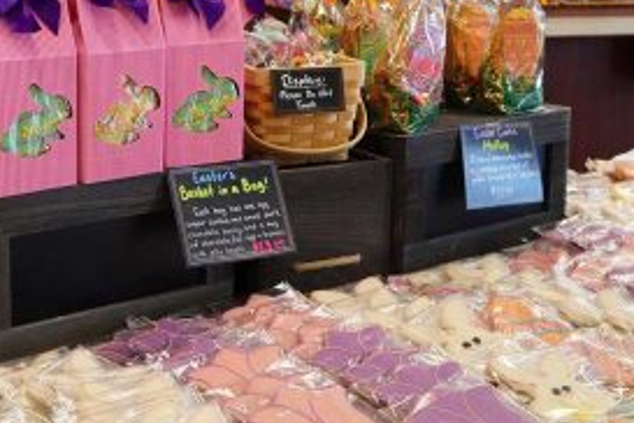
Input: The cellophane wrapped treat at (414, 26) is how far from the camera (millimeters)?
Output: 2034 millimeters
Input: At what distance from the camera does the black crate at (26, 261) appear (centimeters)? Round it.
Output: 179 centimeters
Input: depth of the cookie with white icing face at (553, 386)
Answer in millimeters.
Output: 1694 millimeters
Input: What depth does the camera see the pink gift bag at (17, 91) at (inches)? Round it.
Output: 67 inches
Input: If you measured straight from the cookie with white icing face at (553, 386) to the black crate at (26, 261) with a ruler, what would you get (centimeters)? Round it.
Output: 51 centimeters
